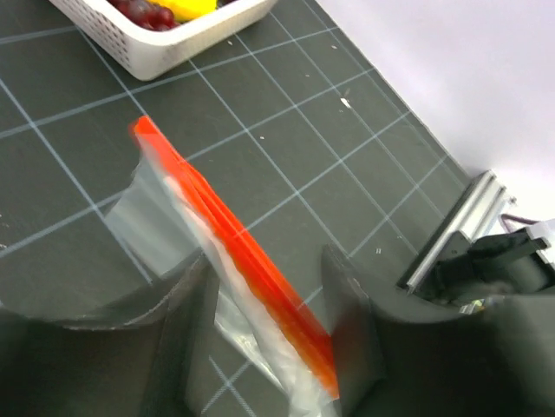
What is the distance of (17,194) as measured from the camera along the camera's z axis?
0.310 metres

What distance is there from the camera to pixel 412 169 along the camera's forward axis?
57.4 centimetres

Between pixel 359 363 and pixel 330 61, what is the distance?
603mm

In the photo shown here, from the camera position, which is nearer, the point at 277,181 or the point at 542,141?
the point at 277,181

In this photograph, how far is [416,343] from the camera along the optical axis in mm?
53

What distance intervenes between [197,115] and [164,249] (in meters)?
0.182

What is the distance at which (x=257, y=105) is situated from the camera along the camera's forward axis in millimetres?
484

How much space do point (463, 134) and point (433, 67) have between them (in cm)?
14.3

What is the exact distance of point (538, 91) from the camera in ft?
1.816

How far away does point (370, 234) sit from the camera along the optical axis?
473mm

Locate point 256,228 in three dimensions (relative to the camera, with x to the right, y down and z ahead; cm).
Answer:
(-2.6, 2.1, 40.2)

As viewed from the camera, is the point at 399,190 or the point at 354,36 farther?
the point at 354,36

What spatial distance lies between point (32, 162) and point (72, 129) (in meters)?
0.053

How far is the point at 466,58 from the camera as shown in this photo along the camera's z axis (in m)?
0.593

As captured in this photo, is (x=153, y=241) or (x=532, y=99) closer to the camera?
(x=153, y=241)

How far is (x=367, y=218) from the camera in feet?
1.588

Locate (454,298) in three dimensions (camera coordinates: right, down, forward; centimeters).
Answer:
(24.1, 12.0, 46.1)

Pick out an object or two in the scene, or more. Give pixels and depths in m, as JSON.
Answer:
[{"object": "aluminium rail", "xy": [469, 208], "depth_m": 0.591}, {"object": "zip-top bag", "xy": [147, 208], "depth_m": 0.356}]
